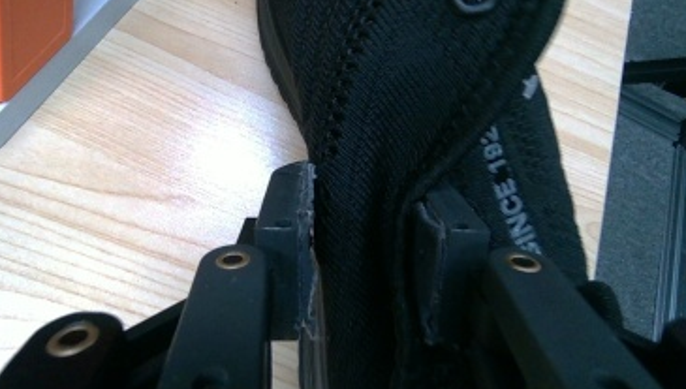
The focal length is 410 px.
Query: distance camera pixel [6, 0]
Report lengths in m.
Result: 0.120 m
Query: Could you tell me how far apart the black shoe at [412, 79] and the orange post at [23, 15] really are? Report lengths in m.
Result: 0.132 m
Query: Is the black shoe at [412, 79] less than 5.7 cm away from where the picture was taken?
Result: no
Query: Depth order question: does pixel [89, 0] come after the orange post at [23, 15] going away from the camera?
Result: yes
